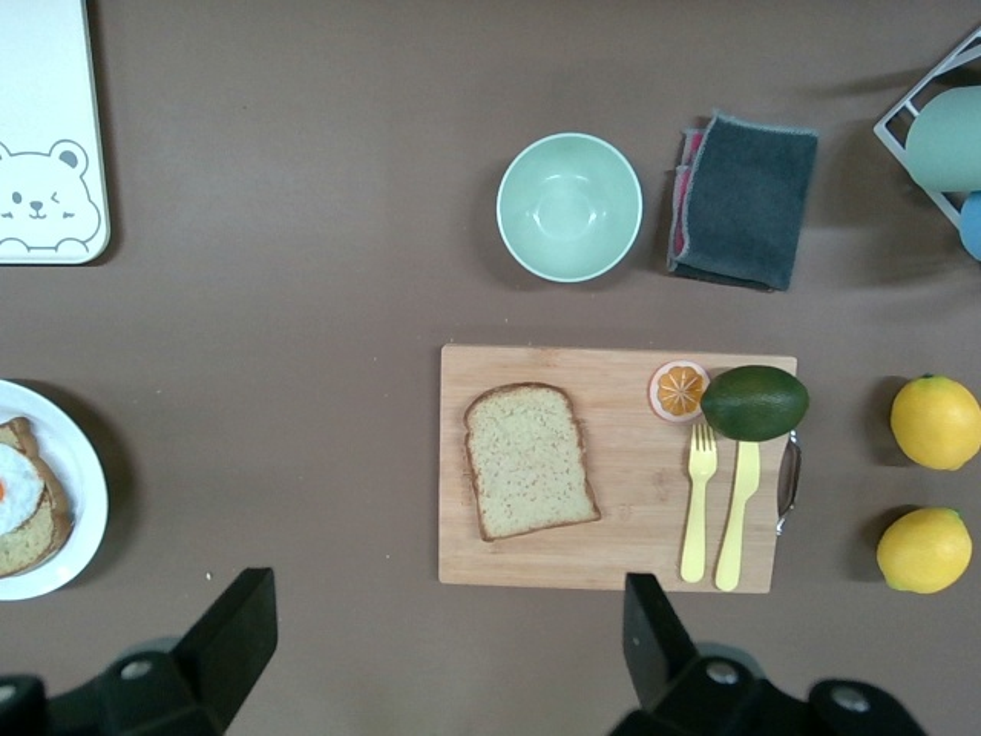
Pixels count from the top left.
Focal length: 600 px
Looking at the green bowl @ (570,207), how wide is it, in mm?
Looks like 120 mm.

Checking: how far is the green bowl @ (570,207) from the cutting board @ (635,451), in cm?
Straight line: 23.3 cm.

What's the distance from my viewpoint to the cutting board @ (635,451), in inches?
It's about 22.1 in away.

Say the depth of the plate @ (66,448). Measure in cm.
The plate @ (66,448) sits about 56.1 cm away.

